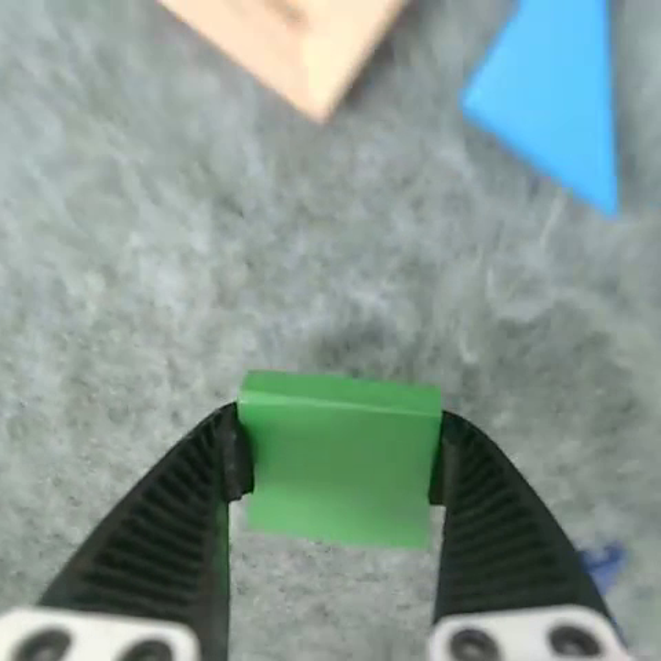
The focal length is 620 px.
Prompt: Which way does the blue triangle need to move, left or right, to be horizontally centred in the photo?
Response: Left

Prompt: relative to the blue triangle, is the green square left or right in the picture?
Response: Left

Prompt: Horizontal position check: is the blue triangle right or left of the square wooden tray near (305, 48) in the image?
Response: Right

